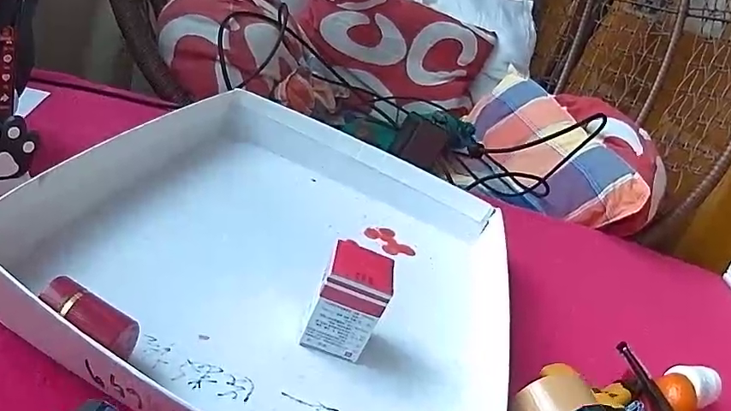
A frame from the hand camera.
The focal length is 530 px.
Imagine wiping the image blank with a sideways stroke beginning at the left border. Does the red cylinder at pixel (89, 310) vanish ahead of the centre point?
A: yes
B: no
A
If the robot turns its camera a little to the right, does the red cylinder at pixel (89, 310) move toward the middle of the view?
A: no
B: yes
A
